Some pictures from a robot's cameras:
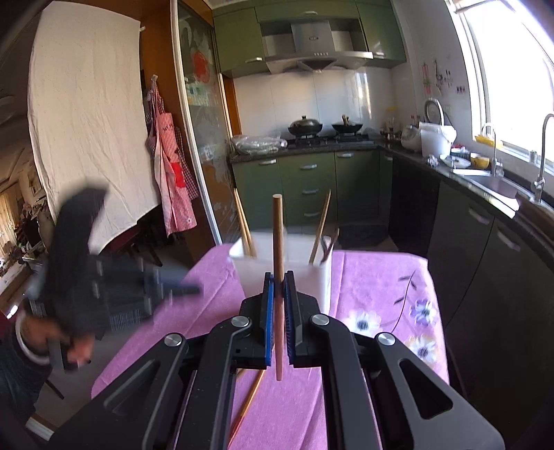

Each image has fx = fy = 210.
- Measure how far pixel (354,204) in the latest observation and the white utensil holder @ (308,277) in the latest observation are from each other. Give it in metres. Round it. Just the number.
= 1.7
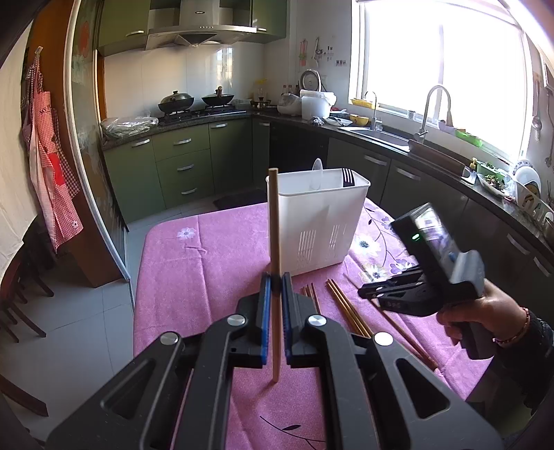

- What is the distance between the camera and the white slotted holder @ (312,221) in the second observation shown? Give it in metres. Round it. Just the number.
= 0.3
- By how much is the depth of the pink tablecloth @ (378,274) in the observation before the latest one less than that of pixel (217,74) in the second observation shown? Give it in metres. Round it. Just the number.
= 1.3
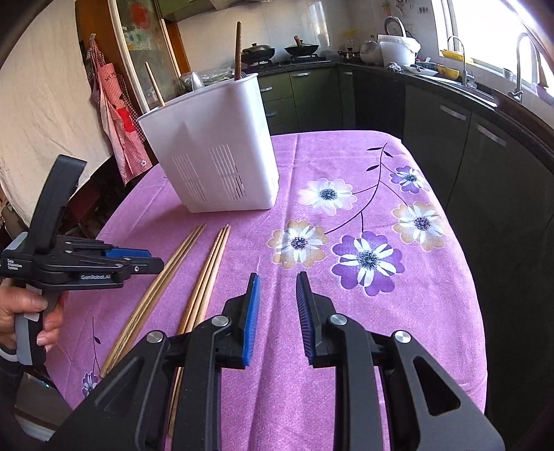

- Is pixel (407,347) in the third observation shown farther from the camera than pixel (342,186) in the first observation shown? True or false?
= False
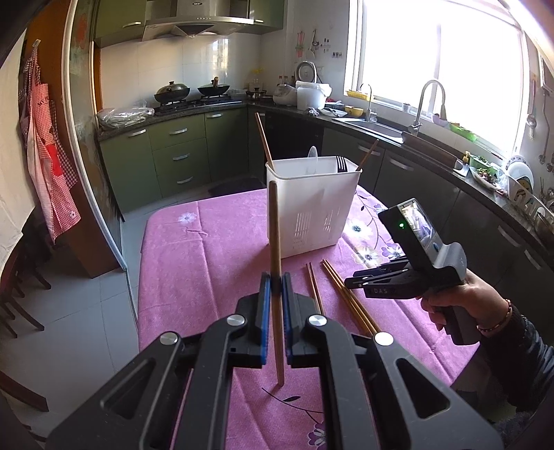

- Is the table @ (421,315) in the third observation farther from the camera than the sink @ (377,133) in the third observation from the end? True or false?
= False
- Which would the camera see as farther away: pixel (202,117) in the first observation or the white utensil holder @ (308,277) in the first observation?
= pixel (202,117) in the first observation
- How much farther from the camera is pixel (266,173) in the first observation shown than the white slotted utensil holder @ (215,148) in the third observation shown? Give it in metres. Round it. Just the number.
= 1.6
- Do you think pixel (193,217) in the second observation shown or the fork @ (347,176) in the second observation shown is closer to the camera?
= fork @ (347,176) in the second observation shown
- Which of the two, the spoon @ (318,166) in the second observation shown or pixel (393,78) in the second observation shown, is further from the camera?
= pixel (393,78) in the second observation shown
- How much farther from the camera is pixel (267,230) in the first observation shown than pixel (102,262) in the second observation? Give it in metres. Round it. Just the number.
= 1.1
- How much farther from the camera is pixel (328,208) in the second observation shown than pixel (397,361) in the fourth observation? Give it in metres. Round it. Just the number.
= 0.2
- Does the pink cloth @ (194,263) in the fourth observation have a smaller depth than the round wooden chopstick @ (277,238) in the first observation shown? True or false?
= False
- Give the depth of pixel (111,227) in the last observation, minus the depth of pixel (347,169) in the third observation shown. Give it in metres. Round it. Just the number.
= 0.8
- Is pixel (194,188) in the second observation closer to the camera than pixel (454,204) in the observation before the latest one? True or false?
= False
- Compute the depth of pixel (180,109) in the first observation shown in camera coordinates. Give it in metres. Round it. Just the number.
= 1.1
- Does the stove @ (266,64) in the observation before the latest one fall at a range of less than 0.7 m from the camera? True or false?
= False
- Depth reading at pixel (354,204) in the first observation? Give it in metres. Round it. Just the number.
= 1.9
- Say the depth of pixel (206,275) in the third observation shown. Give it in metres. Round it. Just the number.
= 0.2
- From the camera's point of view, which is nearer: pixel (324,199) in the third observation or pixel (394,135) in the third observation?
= pixel (324,199) in the third observation
